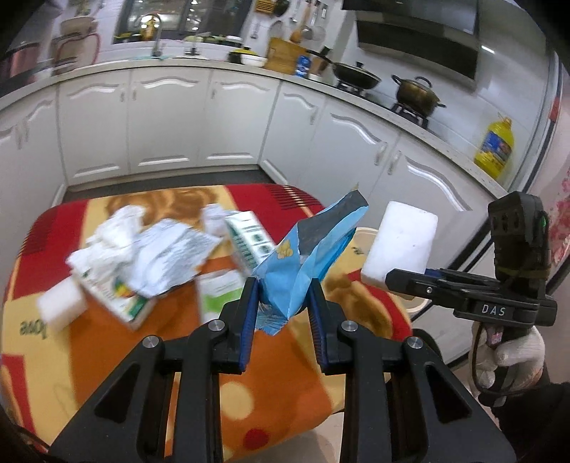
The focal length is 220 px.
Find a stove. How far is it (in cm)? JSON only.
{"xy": [402, 110], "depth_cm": 82.1}
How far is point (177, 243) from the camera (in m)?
0.21
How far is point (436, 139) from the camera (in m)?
0.55
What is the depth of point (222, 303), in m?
0.20
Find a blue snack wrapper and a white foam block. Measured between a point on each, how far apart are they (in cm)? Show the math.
Blue snack wrapper: pixel (305, 254), depth ≈ 10.2 cm
White foam block: pixel (406, 232), depth ≈ 18.3 cm
Difference across the image ≈ 10.7 cm
Depth difference = 18.3 − 10.2 = 8.1 cm
Straight-line distance = √(difference across the image² + depth difference²) = √(10.7² + 8.1²) = 13.4 cm
